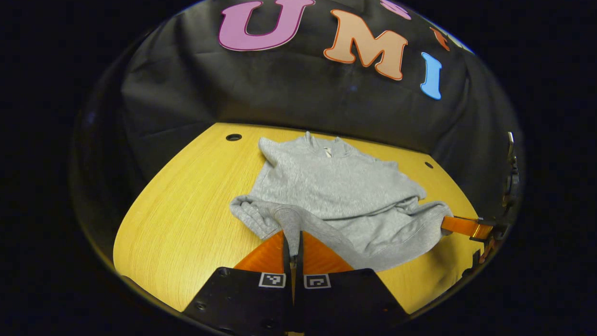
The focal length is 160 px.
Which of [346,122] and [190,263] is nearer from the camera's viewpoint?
[190,263]

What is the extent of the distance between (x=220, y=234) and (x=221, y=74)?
54.9 centimetres

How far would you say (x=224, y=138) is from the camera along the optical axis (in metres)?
0.460

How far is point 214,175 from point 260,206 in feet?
0.625

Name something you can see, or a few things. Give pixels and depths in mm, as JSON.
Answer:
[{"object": "grey garment", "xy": [334, 195], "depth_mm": 254}, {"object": "black cloth wall", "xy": [277, 99], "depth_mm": 478}, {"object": "ribbed hem", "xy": [373, 258], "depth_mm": 169}]

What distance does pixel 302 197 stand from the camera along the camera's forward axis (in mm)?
252

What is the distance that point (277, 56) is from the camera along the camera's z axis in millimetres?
364

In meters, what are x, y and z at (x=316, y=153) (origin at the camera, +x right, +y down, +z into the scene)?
(0.049, -0.045, 0.418)

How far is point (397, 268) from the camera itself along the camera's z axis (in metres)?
0.152

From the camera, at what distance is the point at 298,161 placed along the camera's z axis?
307 mm

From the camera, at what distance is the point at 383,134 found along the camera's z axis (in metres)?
0.562

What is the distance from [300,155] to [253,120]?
0.298 metres

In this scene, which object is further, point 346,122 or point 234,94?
point 346,122

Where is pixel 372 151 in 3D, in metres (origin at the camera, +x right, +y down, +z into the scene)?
(0.280, -0.072, 0.526)

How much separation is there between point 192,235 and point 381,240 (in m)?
0.304

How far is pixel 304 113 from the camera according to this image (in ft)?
1.693

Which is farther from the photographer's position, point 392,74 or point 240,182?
point 392,74

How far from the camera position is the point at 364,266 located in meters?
0.153
